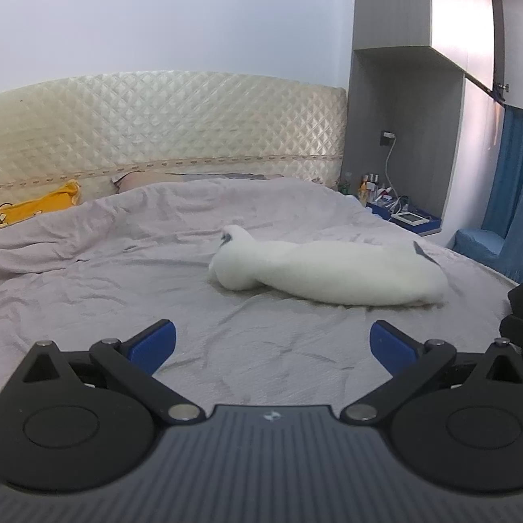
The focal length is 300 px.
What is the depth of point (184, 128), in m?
1.08
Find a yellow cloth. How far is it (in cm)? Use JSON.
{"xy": [21, 213], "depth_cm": 77.3}
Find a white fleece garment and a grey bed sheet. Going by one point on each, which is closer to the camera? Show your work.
White fleece garment: pixel (329, 269), depth ~ 57.3 cm
Grey bed sheet: pixel (113, 258), depth ~ 69.3 cm
Compare the depths: 57.3 < 69.3
Answer: white fleece garment
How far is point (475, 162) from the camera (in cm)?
146.7
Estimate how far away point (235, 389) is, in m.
0.38
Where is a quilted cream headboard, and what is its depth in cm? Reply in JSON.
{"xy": [145, 129], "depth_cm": 101.5}
